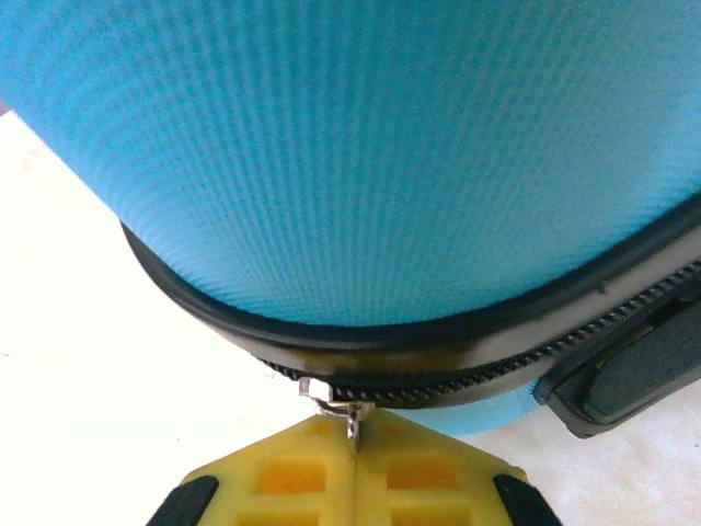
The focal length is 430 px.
The point at (303, 436) or the point at (49, 203): which one is farther away from the camera?
The point at (49, 203).
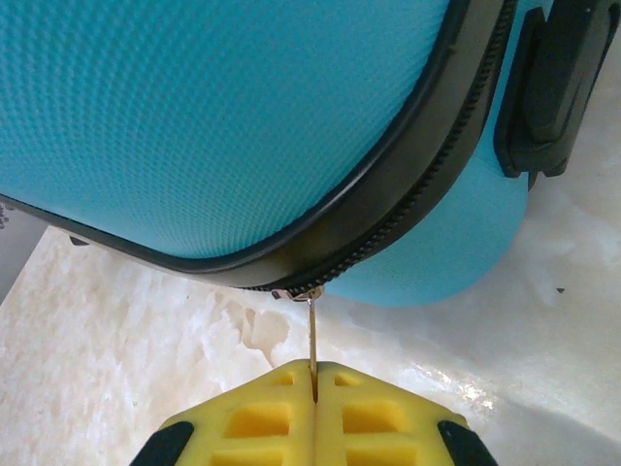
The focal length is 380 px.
The point at (88, 324) or the point at (240, 302): which one is farther away from the camera?
The point at (88, 324).
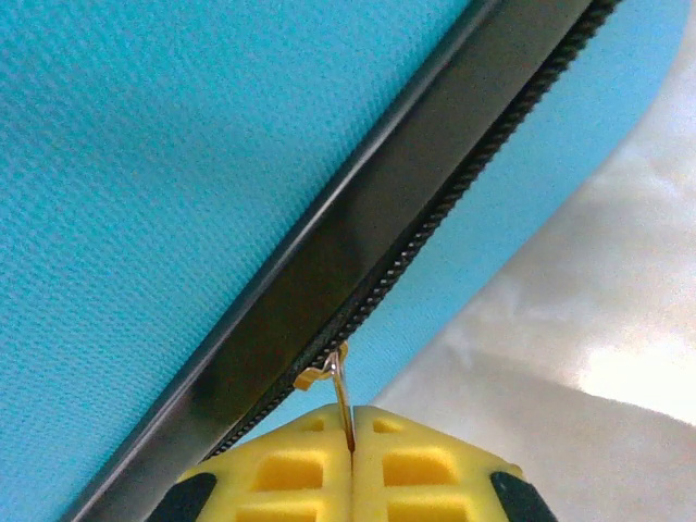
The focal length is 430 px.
The point at (511, 459) or the point at (161, 454): which one is farther away from the camera?
The point at (511, 459).
